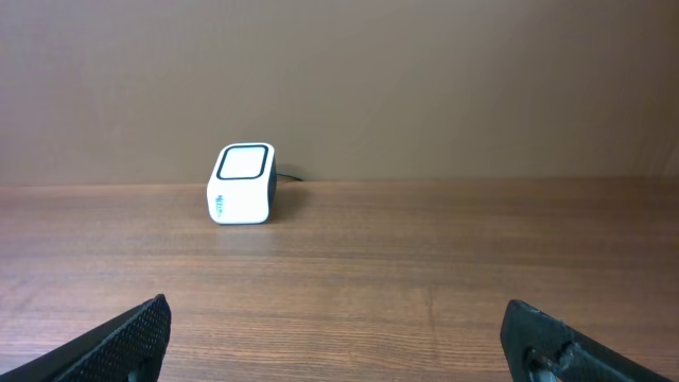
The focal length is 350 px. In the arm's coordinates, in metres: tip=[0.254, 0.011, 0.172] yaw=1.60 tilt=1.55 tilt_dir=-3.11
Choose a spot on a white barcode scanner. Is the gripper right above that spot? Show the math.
White barcode scanner: at (241, 185)
Going straight down, the gripper lands: below the picture
Error right in the picture ≈ -0.145 m
Error up in the picture ≈ 0.376 m
Picture right, in the arm's axes = (cos(yaw), sin(yaw)) = (cos(1.60), sin(1.60)) = (-0.029, 1.000)
Picture up, in the arm's axes = (-sin(yaw), cos(yaw)) = (-1.000, -0.029)
Move = error right · picture right + error up · picture up = -0.145 · (-0.029, 1.000) + 0.376 · (-1.000, -0.029) = (-0.372, -0.156) m
Goal = tip + move = (0.254, 0.011) + (-0.372, -0.156) = (-0.118, -0.145) m
Distance to move = √((-0.372)² + (-0.156)²) = 0.403 m
Lined up (within 0.02 m)? 0.403 ≥ 0.02, so no
